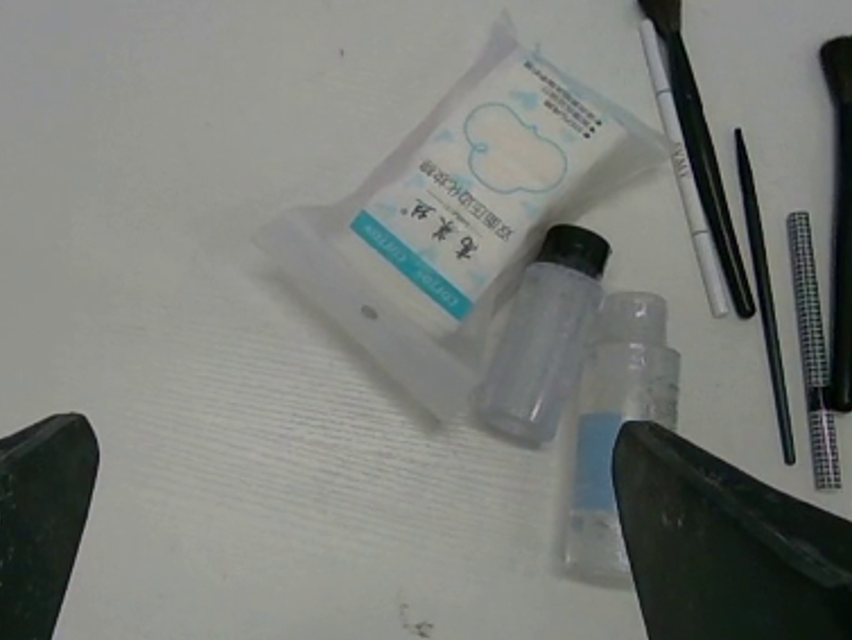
If this photo were mirrored horizontally, would the white packet @ (407, 263) appear to the left or right of the black cap @ (568, 247)? Answer: right
Measuring sideways from the black cap @ (568, 247), which edge of the frame, left or right, could a ruler reach in the shortest distance? Answer: right
